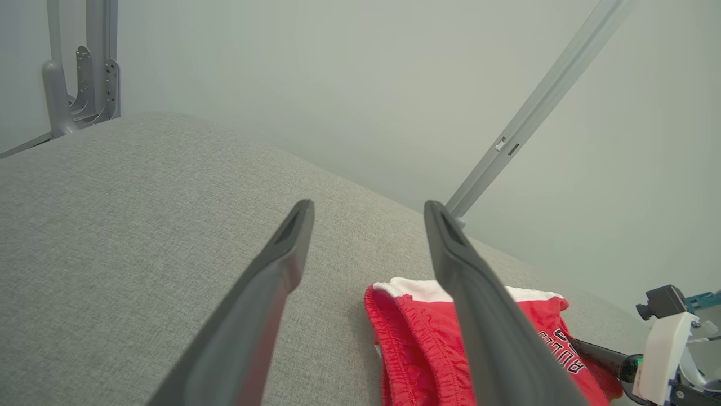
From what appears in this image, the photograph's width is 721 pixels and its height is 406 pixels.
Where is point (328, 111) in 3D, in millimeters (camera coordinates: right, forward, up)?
(-84, 699, 207)

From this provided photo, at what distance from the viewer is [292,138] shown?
0.74 meters

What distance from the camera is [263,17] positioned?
60.4 centimetres

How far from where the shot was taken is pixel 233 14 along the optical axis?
1.988 feet

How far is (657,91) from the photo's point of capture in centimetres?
61.5

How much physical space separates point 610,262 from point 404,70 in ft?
2.97

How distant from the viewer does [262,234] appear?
0.28 m

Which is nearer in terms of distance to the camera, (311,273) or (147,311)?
(147,311)

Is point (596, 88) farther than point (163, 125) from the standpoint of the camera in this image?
Yes

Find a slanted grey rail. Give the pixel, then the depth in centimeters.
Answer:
[535, 106], 65.4 centimeters

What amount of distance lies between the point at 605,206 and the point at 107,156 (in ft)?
3.58

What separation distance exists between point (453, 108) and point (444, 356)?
59.5 centimetres

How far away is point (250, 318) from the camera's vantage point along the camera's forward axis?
0.06 metres

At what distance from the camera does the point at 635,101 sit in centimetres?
63.0

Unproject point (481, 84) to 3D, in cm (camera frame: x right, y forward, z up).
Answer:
(28.1, 63.8, 25.3)

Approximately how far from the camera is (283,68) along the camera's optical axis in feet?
2.15

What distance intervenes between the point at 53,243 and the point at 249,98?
579 millimetres

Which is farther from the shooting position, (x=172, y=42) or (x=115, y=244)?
(x=172, y=42)
